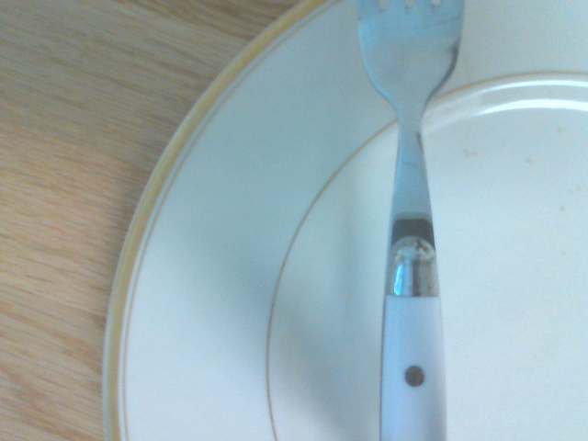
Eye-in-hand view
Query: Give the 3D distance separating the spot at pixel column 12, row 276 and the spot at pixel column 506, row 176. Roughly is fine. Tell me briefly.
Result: 163 millimeters
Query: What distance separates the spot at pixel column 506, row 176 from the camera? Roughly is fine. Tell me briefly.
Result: That's 176 millimeters.
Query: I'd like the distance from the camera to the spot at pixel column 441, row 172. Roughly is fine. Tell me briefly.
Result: Maybe 177 millimeters.
